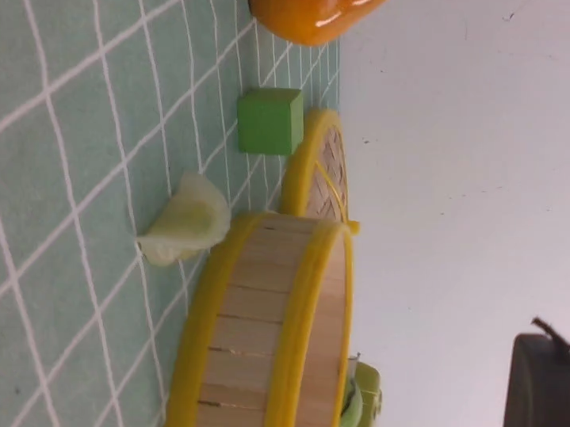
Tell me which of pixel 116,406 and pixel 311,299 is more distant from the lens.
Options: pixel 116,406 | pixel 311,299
pixel 311,299
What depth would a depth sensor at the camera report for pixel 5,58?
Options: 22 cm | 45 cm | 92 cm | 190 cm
22 cm
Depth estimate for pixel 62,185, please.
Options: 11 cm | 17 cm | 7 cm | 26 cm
26 cm
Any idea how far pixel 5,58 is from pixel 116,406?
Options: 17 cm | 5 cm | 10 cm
17 cm
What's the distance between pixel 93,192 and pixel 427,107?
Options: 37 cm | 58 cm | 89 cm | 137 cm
58 cm
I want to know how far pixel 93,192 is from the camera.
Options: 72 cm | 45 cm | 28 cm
28 cm
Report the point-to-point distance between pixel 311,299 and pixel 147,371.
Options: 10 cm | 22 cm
10 cm
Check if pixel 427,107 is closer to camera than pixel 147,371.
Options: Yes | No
No
